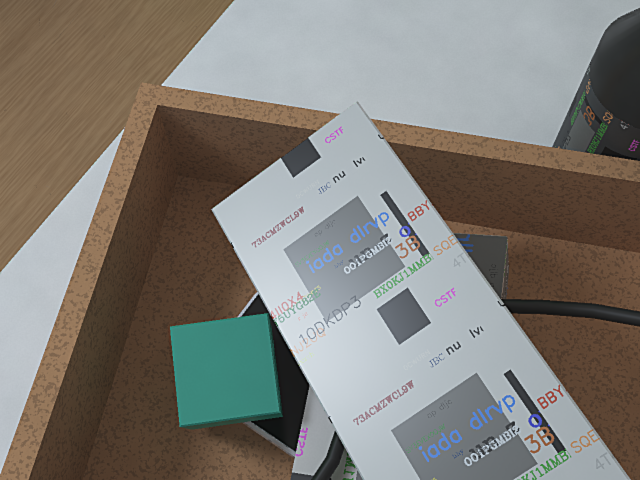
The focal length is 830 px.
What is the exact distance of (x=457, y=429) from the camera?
11.70 inches

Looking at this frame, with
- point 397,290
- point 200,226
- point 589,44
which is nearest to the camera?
point 397,290

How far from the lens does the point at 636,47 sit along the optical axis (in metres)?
0.39

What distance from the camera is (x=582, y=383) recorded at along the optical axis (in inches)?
17.52

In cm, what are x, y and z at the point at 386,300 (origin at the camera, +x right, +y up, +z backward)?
(2.6, -2.3, -32.1)

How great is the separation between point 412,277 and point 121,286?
179 millimetres

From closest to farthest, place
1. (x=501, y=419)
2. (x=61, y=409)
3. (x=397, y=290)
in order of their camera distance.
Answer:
(x=501, y=419)
(x=397, y=290)
(x=61, y=409)

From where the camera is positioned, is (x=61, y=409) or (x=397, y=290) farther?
(x=61, y=409)

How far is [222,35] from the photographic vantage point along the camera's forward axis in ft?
1.83

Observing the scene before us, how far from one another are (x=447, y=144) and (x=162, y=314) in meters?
0.18

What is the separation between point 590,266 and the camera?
47.6cm

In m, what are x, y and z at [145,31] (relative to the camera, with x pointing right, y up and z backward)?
(-0.289, 0.346, -1.379)

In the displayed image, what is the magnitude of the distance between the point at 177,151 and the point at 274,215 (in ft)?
0.49

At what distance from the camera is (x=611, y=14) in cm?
56.5

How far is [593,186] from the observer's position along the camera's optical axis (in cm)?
42.9

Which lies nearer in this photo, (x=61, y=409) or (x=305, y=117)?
(x=61, y=409)

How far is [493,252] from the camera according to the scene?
0.42 meters

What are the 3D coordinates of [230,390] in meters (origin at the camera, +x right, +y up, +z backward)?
(-0.041, -0.070, -0.386)

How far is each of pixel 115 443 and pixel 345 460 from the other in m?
0.13

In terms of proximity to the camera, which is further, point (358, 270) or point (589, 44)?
point (589, 44)

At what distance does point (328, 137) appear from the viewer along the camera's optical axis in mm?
352

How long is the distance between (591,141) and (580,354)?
115 millimetres

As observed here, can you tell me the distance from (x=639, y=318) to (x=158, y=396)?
0.800 feet
